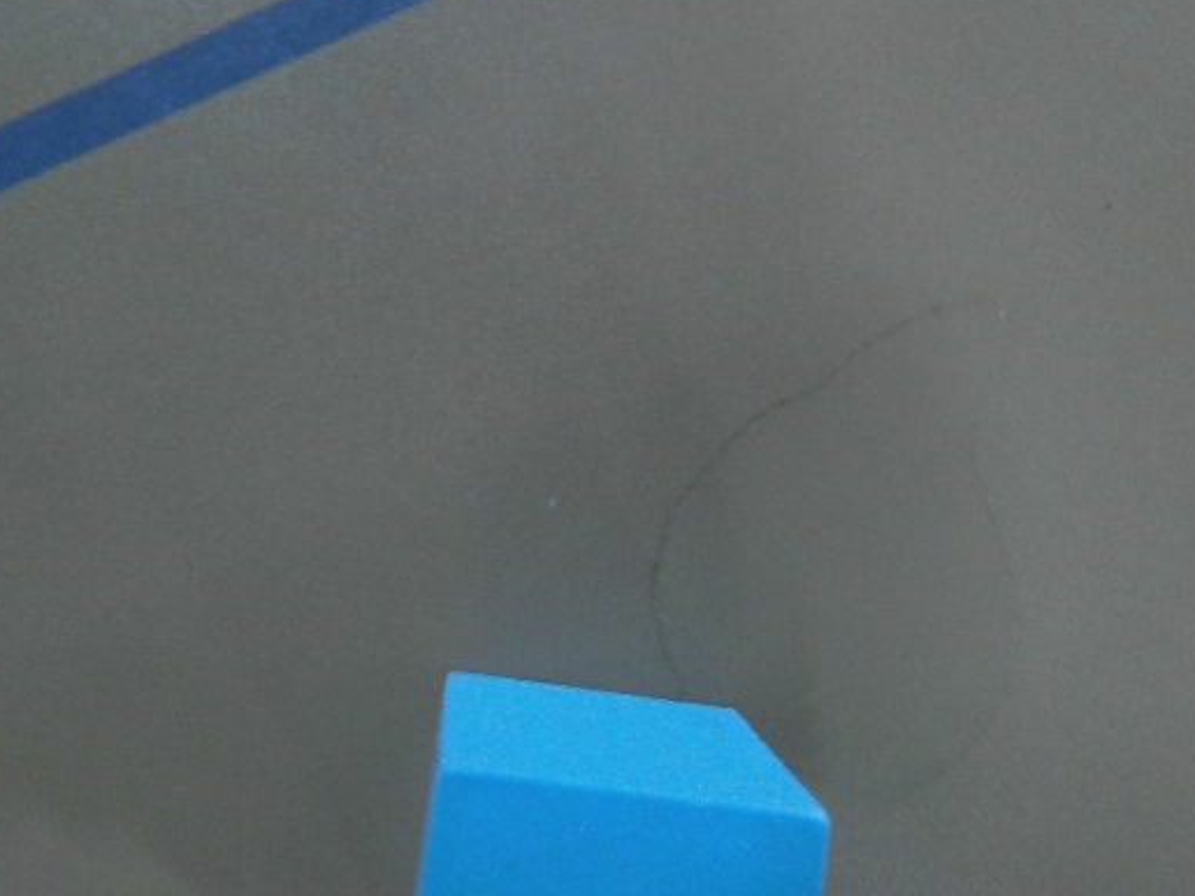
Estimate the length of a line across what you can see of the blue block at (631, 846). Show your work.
Physical span ≈ 4.7 cm
Edges: (431, 820), (822, 871)
Span in pixels = √((822 - 431)² + (871 - 820)²) = 394 px
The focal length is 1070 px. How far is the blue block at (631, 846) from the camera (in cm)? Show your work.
Distance from the camera = focal length · physical span / span in pixels = 1070 · 4.7 / 394 = 12.8 cm
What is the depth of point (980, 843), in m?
0.19
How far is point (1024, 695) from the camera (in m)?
0.19
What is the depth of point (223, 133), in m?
0.19
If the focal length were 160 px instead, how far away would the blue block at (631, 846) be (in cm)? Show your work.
Distance from the camera = focal length · physical span / span in pixels = 160 · 4.7 / 394 = 1.9 cm
